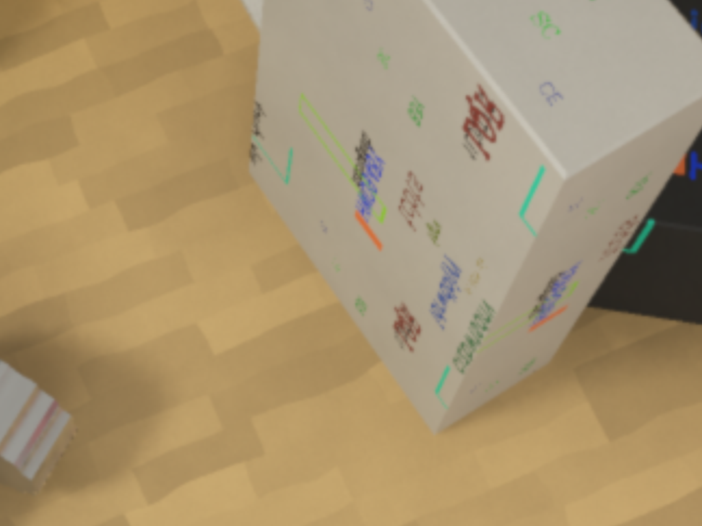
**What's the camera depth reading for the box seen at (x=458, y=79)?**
12.2 in

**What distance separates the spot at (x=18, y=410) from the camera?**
15.7 in

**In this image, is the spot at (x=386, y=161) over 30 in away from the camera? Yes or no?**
No

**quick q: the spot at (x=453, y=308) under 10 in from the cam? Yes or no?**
No

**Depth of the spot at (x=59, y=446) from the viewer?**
16.3 in

